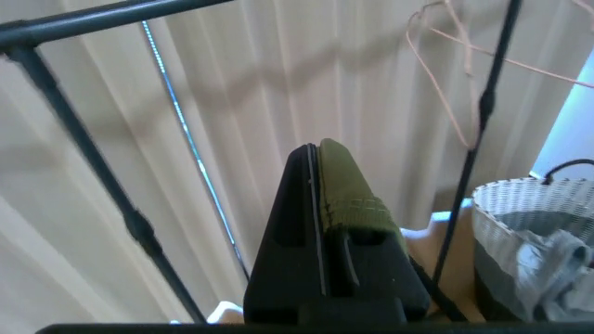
**Question:** Range to the spot at x=525, y=156 in centimeters? Roughly is fine. Leave out the unit.
**Answer:** 129

**Question:** Estimate, in the real 3D scene, the distance from the spot at x=561, y=109 to the spot at x=216, y=131. Answer in centimeters. Roughly is fine. Leave out the unit.
**Answer:** 132

**Question:** Under 60 cm from the camera, the spot at x=561, y=109?
**Answer:** No.

**Question:** How far is it from the spot at x=50, y=237 over to the spot at x=525, y=156 in centimeters? Roughly is fine. Leave out the unit.
**Answer:** 169

**Question:** Can you measure the spot at x=225, y=230 to the spot at x=206, y=288 in centimeters? Roughly is fine. Leave out the unit.
**Answer:** 34

**Question:** Is it the spot at x=216, y=131 or the spot at x=225, y=230 that's closer to the camera?
**Answer:** spot at x=216, y=131

